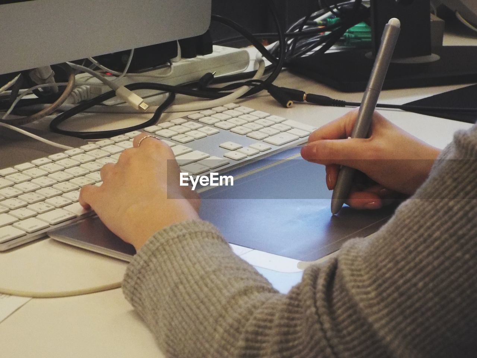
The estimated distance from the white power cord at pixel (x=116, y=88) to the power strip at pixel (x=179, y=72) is 115 mm.
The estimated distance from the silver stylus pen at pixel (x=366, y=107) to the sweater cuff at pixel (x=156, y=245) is 215 mm.
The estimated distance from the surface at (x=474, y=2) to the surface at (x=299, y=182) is 365 mm.
